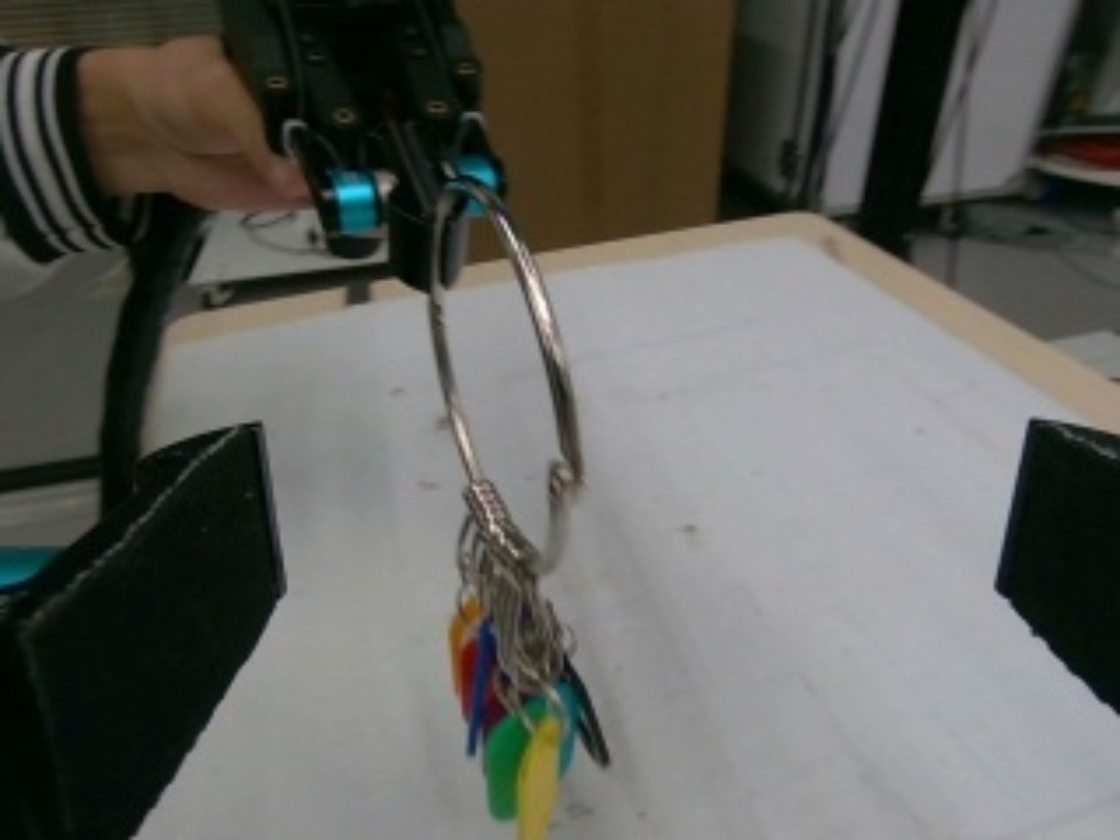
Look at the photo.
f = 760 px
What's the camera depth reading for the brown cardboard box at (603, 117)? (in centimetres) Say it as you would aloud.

one hundred eighty-six centimetres

